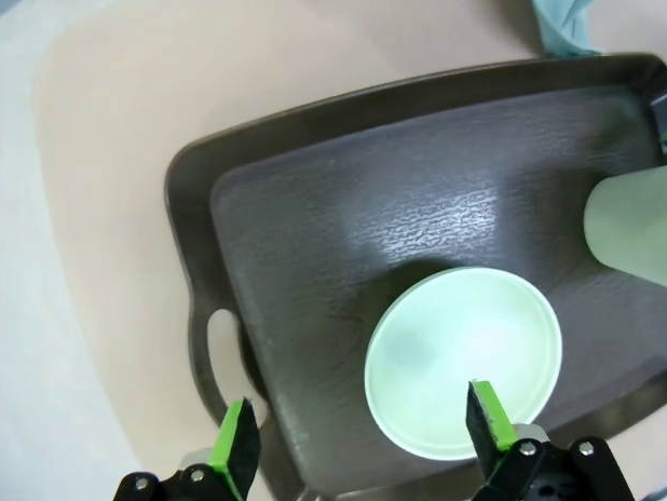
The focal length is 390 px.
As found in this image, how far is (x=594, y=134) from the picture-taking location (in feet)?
0.802

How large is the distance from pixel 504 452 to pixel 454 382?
0.139 meters

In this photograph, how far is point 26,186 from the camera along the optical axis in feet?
0.713

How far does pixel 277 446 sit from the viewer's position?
24.9 centimetres

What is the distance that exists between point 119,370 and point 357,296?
0.174m

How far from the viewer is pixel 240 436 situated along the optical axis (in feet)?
0.346

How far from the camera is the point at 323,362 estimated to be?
24.5 centimetres

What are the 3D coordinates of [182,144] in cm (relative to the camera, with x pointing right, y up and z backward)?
(-9.4, 6.7, -22.8)

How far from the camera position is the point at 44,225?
0.222m

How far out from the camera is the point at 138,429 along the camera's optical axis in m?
0.241

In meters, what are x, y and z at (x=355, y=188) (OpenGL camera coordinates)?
(0.013, 0.038, -0.235)

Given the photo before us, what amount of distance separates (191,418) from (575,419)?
12.01 inches

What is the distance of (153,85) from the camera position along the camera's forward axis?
223mm

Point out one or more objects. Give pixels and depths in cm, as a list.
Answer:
- bowl [464, 361]: 22.6 cm

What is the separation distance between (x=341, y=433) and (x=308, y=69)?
24.5cm
